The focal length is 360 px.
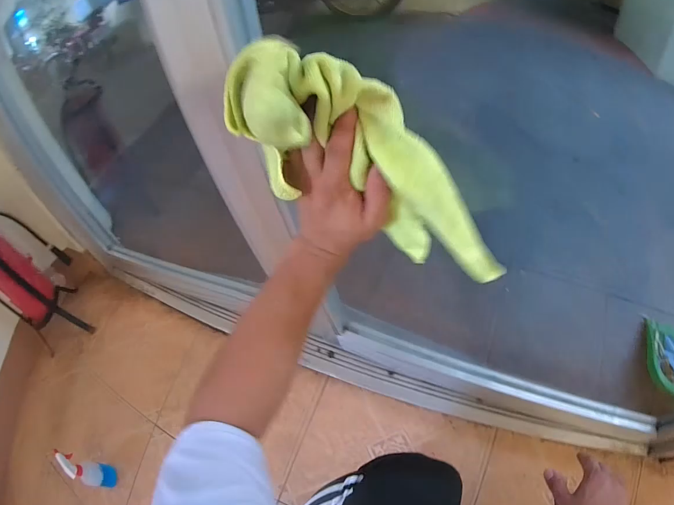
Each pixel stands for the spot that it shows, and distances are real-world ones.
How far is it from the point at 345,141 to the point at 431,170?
73mm

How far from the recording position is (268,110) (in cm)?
21.5

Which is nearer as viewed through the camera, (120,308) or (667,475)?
(667,475)

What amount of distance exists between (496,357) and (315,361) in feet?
1.423

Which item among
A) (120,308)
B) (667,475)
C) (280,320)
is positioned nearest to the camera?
(280,320)

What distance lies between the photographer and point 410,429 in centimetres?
69.5

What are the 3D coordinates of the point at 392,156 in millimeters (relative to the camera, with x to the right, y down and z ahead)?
(40, -73, 262)

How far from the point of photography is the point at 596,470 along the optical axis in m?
0.290

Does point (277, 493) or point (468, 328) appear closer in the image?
point (277, 493)

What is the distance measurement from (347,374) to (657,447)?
81.6 cm

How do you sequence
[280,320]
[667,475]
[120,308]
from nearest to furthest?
1. [280,320]
2. [667,475]
3. [120,308]

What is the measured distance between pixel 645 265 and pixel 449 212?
1.034m

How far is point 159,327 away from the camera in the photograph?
987 millimetres

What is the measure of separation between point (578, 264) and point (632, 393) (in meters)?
0.407

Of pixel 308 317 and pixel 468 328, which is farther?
pixel 468 328

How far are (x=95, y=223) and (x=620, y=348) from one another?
173.0 cm

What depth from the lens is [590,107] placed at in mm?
1344

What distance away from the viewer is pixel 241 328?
0.351 meters

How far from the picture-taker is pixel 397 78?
1.676 m

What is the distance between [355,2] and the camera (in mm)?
1880

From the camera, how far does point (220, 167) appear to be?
1.383 feet

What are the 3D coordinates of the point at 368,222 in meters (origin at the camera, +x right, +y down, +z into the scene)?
(0.028, -0.027, 0.322)

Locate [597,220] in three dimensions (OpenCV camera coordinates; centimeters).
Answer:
(85.3, -12.7, 95.4)
